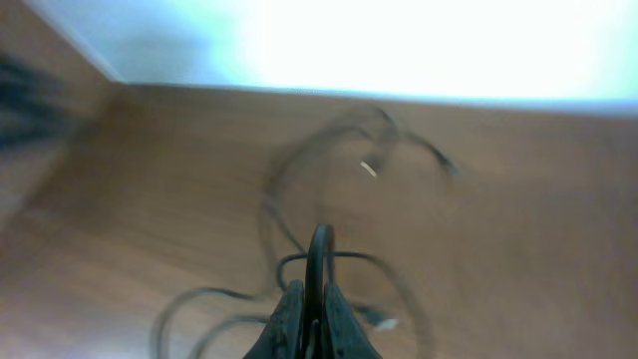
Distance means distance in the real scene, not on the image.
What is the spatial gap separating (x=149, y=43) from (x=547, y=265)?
0.88 metres

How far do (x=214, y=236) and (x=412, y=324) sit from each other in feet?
1.15

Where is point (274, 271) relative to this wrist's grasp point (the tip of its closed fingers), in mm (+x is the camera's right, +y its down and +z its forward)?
(-64, 110, 409)

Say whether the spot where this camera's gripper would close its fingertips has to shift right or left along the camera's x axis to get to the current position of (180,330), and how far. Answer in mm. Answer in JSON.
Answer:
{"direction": "left", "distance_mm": 209}

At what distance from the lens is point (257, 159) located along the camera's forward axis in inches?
25.09

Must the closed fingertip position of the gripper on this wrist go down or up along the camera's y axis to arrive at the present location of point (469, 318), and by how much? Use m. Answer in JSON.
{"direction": "down", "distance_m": 0.138}

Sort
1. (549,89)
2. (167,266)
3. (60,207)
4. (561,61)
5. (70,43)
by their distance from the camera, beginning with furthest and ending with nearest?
(70,43) → (60,207) → (167,266) → (549,89) → (561,61)

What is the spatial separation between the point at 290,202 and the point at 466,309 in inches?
12.08

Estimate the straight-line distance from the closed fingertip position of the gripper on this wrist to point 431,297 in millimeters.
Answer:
379

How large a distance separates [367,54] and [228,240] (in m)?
0.41

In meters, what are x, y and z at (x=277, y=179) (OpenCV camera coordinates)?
(-0.071, 0.003, 0.596)

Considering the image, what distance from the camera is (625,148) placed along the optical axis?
0.45m

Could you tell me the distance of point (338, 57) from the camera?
1.955ft

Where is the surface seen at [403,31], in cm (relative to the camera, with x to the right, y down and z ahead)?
(13.6, -23.0, 50.4)

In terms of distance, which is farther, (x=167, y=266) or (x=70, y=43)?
(x=70, y=43)

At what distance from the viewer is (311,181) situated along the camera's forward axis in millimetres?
572

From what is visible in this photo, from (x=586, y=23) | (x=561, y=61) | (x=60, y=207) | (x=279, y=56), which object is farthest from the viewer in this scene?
(x=60, y=207)

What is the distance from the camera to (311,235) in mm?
517

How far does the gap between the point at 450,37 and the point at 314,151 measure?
288 mm

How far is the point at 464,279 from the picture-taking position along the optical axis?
16.59 inches

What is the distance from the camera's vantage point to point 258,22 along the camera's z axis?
0.59 meters

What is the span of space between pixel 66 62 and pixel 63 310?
0.64 meters

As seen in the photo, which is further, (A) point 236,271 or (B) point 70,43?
(B) point 70,43

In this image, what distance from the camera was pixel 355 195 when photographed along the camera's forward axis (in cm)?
53.3

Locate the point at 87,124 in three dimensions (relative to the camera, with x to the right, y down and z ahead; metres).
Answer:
(-0.636, -0.151, 0.892)

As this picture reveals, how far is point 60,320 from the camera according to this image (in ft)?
1.88

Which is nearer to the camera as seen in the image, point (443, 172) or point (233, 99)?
point (443, 172)
